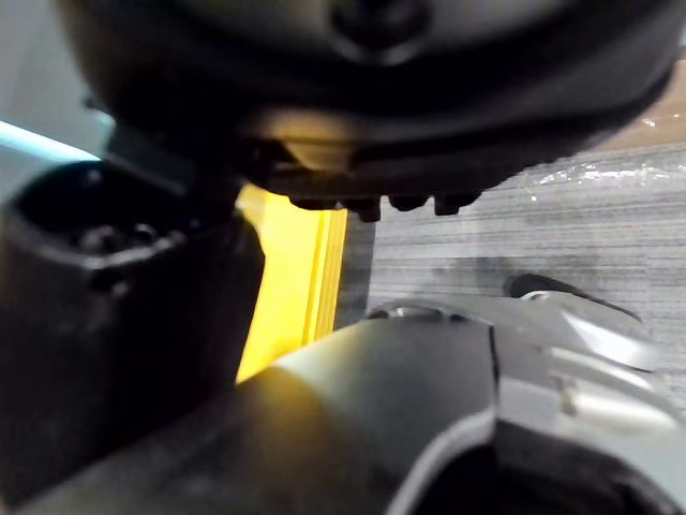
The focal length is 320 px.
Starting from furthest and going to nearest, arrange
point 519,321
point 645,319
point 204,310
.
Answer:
point 645,319 > point 519,321 > point 204,310

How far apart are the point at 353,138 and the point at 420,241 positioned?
0.672 m

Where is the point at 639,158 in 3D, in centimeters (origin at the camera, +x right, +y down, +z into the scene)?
(48.7, -17.7, 53.3)

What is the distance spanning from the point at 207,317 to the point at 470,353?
0.062 meters

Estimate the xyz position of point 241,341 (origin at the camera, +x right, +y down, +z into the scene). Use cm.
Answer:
(-2.5, 1.9, 7.7)

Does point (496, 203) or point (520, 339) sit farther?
point (496, 203)

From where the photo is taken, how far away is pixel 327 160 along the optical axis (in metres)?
0.063

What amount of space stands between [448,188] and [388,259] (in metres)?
0.668

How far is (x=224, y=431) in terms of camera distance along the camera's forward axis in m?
0.060

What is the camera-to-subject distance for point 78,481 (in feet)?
0.157

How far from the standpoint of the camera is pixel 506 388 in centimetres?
6.5

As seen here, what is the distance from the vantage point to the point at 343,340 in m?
0.091

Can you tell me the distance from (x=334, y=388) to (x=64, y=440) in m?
0.047

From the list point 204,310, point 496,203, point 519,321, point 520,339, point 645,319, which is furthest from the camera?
point 496,203

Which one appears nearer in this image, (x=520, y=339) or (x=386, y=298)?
(x=520, y=339)

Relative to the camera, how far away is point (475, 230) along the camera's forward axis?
2.147 ft

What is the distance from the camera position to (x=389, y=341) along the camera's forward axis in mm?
84

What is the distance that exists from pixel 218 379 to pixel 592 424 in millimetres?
80

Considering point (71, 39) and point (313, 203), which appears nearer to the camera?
point (71, 39)

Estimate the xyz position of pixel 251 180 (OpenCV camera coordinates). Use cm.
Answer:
(-2.1, -1.8, 6.8)

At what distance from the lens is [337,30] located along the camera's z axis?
0.145 ft

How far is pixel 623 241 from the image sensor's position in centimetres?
53.0

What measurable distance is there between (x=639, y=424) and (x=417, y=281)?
0.631m
